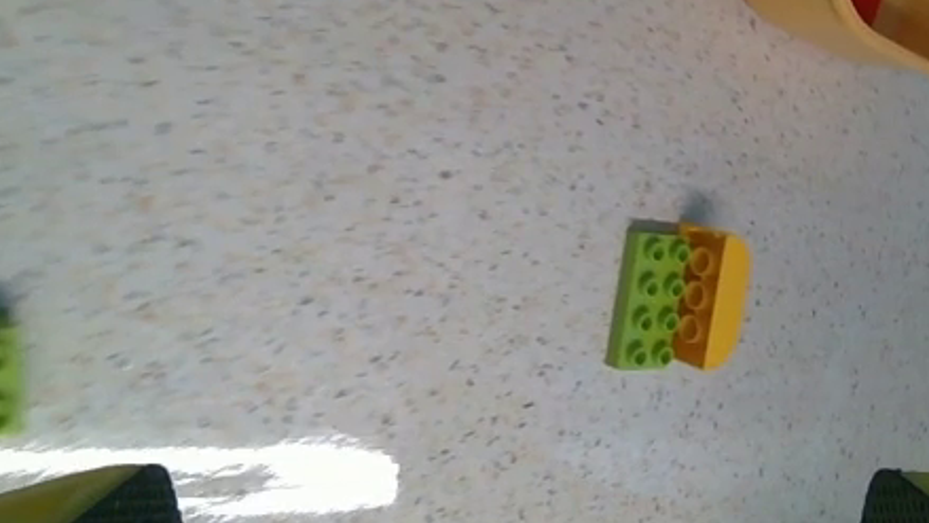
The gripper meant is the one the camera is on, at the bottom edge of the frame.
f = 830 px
Is 0.5 m more than the distance from the fingertips to the green brick at x=657, y=257?

Yes.

